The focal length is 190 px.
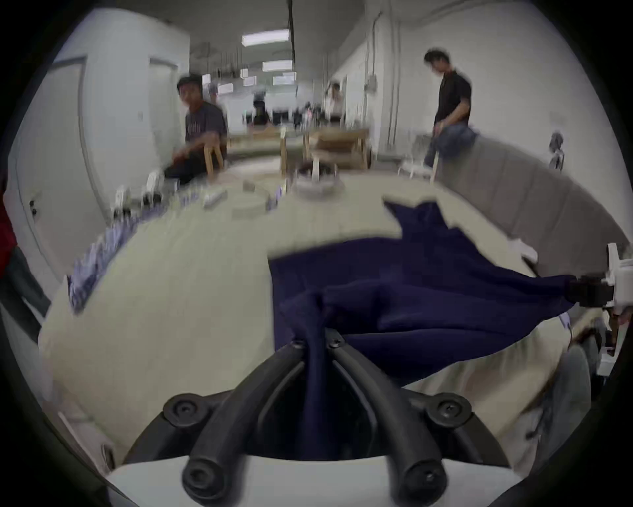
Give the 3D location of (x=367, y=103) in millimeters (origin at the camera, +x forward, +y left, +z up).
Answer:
(3197, -1126, 3339)

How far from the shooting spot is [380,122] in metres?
2.871

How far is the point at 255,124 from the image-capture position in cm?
261.0

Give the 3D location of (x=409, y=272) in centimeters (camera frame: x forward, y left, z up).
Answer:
(34.8, -18.7, -3.6)

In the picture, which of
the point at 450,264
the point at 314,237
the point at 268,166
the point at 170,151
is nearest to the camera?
the point at 450,264

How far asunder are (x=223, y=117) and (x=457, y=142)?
58.68 inches

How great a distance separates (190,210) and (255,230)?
1.265 ft

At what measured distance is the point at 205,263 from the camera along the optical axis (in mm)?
397

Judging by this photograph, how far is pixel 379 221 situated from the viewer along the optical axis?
1.770 feet

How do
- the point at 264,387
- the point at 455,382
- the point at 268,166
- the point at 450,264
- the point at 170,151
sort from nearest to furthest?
the point at 264,387 → the point at 455,382 → the point at 450,264 → the point at 268,166 → the point at 170,151

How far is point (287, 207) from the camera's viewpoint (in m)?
0.607

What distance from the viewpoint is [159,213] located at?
0.642m

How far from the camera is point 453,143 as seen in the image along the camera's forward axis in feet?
2.194

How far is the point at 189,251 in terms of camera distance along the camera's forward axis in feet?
1.419

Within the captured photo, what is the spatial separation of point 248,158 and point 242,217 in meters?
1.525

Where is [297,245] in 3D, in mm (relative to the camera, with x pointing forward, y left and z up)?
(448, 45, 22)

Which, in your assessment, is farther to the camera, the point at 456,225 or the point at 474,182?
the point at 474,182

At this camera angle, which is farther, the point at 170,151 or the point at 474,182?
the point at 170,151

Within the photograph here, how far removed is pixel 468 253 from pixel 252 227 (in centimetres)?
59.1

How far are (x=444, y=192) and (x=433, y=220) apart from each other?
47.9 centimetres

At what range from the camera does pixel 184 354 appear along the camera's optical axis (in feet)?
0.752

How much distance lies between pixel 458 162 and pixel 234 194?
113.5 cm

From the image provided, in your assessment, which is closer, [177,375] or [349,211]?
[177,375]
